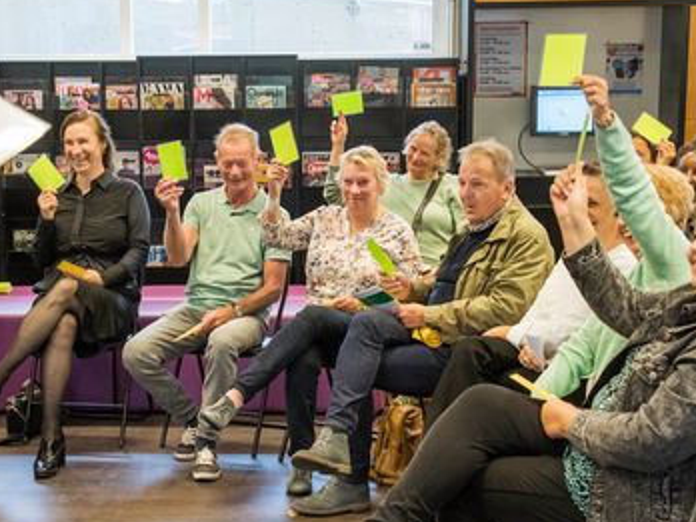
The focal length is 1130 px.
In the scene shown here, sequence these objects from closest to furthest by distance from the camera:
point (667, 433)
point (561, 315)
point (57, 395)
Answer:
point (667, 433)
point (561, 315)
point (57, 395)

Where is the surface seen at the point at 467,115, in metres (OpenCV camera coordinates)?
(0.68, -0.85, 6.71)

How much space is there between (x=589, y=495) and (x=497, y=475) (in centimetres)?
22

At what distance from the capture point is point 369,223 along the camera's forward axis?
173 inches

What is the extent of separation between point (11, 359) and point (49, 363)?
0.63 ft

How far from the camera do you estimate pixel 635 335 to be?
266cm

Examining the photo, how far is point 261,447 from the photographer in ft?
15.9

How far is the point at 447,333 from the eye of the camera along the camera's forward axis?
3900mm

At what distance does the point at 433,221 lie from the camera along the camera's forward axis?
4791 mm

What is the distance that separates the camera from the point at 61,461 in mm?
4445

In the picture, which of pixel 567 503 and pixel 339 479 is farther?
pixel 339 479

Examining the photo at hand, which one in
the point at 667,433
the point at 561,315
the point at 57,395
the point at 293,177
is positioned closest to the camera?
the point at 667,433

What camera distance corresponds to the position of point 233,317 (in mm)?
4650

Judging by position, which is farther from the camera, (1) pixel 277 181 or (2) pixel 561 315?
(1) pixel 277 181

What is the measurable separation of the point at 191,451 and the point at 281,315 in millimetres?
723

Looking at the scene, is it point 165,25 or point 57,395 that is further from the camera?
point 165,25

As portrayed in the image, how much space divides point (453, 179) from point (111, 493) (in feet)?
6.43

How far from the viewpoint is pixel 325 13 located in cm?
730

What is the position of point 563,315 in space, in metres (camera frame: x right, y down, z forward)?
(0.63, 0.16, 3.40)

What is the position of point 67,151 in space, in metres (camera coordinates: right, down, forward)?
(-1.23, -0.48, 4.87)

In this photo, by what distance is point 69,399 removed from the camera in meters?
5.27

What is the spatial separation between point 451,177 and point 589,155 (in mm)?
1985

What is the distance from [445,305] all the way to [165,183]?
1.38 m
